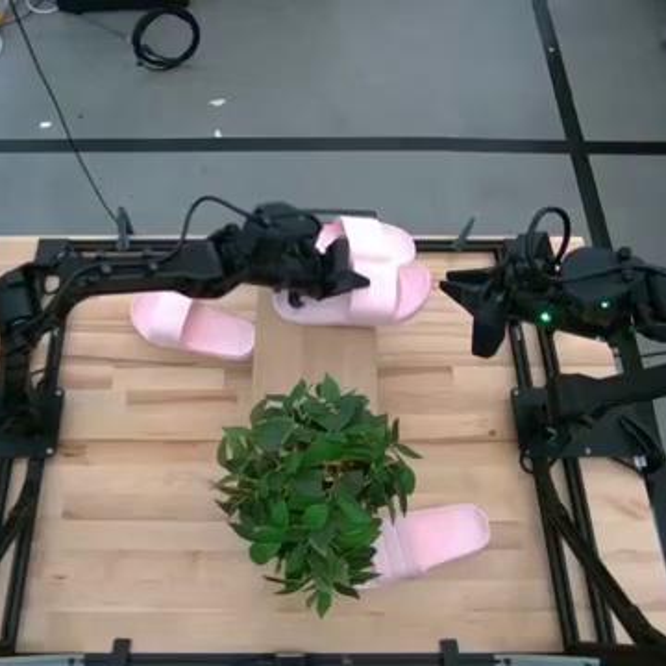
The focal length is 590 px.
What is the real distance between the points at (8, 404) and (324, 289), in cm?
50.6
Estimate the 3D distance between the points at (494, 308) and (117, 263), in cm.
45.3
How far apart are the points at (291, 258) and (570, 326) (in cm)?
37.5
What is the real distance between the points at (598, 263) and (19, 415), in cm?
81.4
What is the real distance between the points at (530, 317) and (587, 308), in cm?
8.7
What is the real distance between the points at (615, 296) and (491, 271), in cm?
17.7
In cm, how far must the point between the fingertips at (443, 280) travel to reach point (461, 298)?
4.2
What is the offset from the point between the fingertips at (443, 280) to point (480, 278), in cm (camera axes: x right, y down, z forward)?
4.3, -0.1, -1.6
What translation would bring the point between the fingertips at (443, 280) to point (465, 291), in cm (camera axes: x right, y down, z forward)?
1.6, 1.7, -4.2
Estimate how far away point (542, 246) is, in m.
0.66
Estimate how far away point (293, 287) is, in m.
0.86
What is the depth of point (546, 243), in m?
0.67
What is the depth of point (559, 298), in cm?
66.1
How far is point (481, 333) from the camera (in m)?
0.66
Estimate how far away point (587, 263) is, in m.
0.59
